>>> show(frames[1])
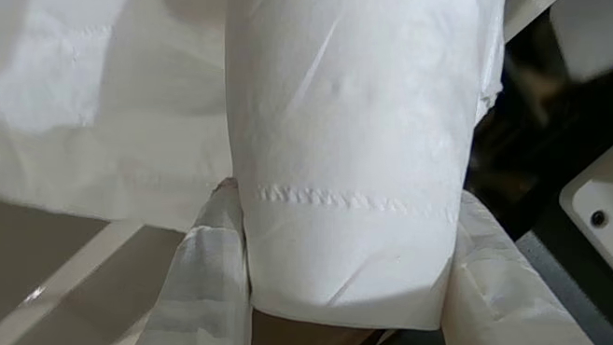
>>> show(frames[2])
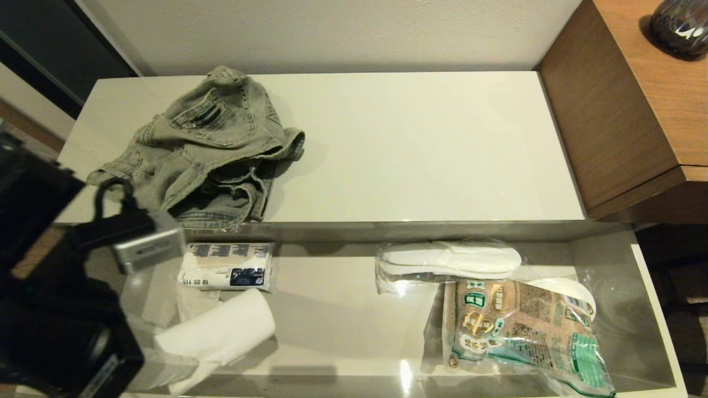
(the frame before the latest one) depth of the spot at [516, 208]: 39.5 centimeters
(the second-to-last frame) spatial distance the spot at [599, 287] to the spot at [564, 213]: 5.3 centimeters
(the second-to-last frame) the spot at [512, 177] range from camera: 39.5 centimeters
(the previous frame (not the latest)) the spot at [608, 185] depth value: 35.7 centimeters
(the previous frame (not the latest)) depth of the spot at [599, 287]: 38.4 centimeters
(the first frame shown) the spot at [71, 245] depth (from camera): 33.5 centimeters
